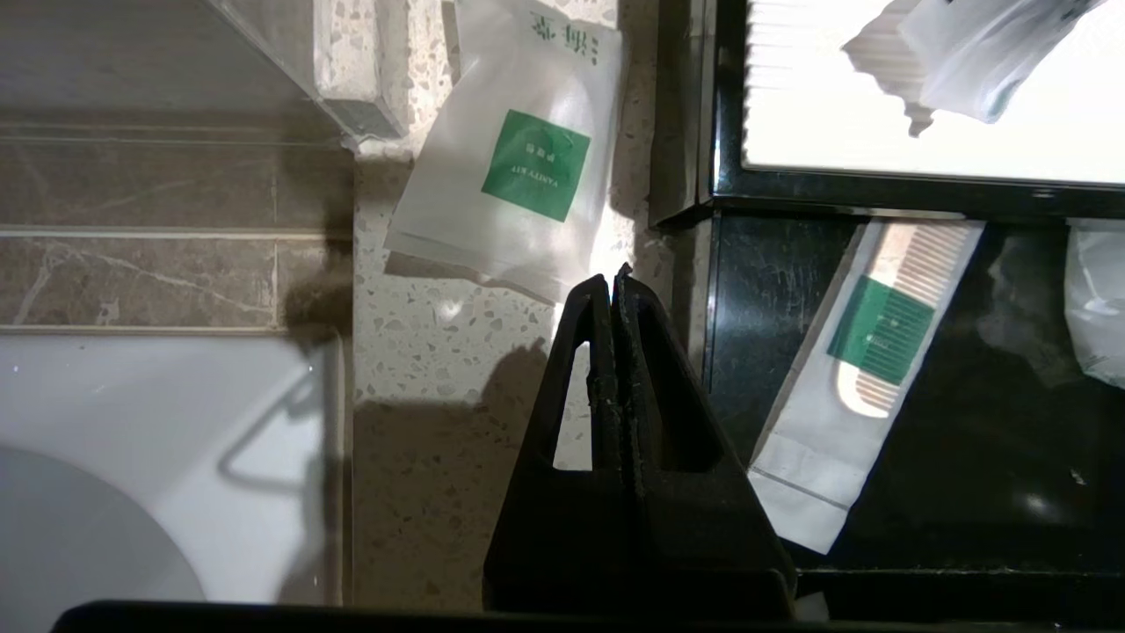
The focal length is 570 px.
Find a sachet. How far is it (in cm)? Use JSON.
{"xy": [518, 188], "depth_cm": 17.6}
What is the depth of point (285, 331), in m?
0.439
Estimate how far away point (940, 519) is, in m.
0.200
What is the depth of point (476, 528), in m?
0.200
